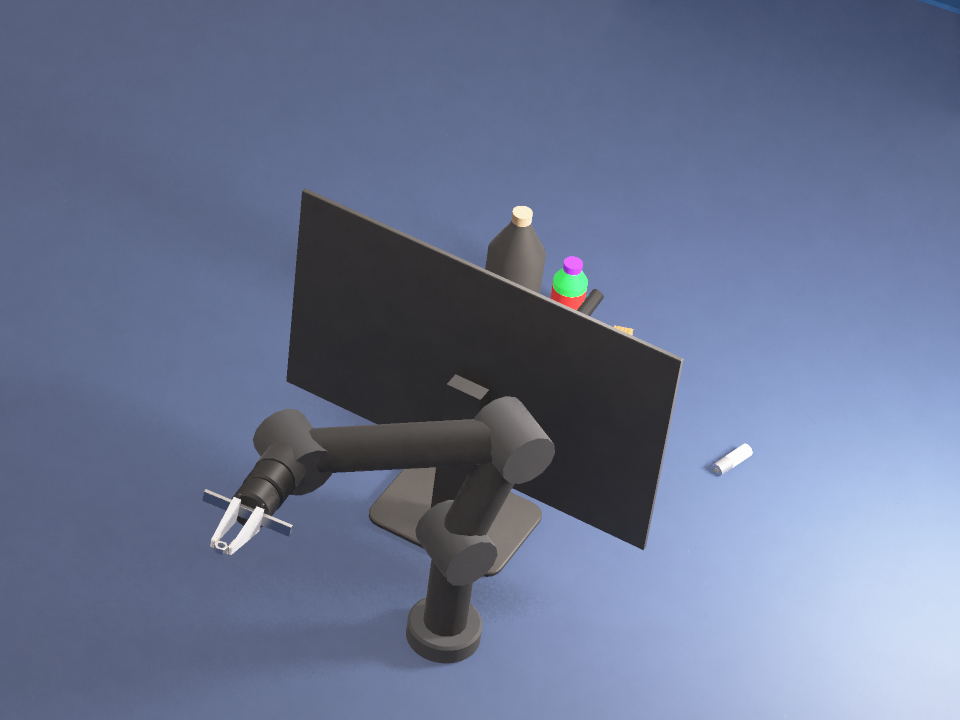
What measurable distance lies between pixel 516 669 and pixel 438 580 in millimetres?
191

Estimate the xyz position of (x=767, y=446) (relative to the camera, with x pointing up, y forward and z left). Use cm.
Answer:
(-13.3, 483.5, -44.1)

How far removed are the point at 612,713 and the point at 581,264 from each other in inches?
32.30

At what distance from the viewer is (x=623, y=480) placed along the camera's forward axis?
4427 mm

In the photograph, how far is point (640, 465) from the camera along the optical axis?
4393mm

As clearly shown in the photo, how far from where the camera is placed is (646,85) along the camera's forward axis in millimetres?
5462

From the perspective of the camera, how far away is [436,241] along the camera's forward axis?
5.105 m

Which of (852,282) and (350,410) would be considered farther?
(852,282)

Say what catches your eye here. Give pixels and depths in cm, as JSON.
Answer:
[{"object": "battery", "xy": [731, 459], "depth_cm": 477.7}]

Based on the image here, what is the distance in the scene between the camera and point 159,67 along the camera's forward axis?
5.361 meters

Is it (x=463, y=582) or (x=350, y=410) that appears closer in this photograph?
(x=463, y=582)

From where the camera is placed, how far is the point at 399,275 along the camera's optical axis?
4.416 meters

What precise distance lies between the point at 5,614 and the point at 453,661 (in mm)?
633

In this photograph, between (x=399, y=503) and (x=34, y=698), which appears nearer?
(x=34, y=698)

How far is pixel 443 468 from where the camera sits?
4563mm

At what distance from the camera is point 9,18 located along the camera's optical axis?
541.7 centimetres

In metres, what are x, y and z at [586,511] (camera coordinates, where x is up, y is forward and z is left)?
(-0.216, 4.503, -0.152)

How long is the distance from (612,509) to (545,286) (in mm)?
672
